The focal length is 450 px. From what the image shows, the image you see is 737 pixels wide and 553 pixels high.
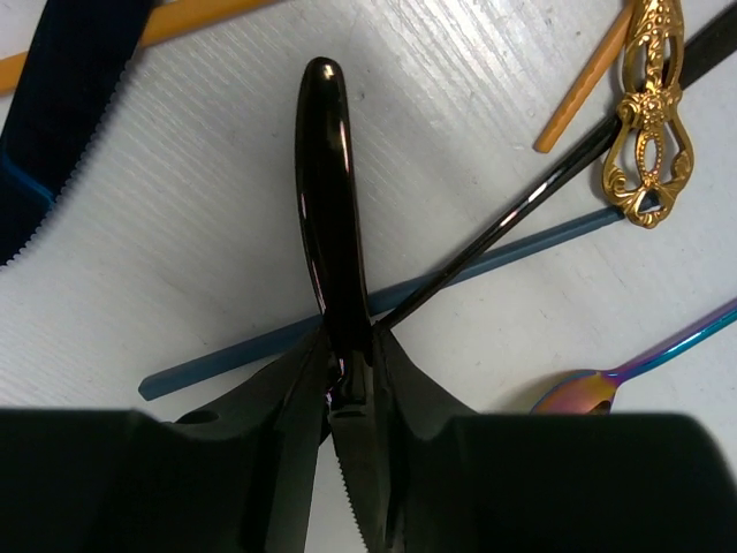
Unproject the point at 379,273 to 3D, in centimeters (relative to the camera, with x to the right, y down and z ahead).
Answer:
(0.3, -0.3, 14.7)

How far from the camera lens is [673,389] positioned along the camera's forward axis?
0.178m

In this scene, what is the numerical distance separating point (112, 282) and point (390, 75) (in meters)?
0.108

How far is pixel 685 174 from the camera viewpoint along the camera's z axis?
13.1 centimetres

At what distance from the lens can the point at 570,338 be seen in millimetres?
164

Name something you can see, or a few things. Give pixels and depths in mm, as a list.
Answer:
- black stick [541,190]: 135 mm
- blue stick [507,256]: 144 mm
- iridescent spoon [582,394]: 163 mm
- black knife [328,196]: 128 mm
- gold ornate handle [645,115]: 123 mm

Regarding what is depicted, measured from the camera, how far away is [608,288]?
15.4cm

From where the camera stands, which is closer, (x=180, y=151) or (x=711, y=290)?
(x=180, y=151)

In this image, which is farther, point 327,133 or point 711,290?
point 711,290

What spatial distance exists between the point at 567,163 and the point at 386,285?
6.6 cm

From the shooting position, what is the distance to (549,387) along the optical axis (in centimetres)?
17.4

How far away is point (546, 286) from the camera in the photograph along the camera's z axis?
15.3 centimetres

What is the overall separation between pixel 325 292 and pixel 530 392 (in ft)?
0.305

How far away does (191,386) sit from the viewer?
0.542ft

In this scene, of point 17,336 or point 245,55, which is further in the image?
point 17,336

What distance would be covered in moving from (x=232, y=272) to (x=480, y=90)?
9.2 cm

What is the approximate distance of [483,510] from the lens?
0.126 feet

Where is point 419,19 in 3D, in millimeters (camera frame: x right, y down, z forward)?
(13, -67, 114)
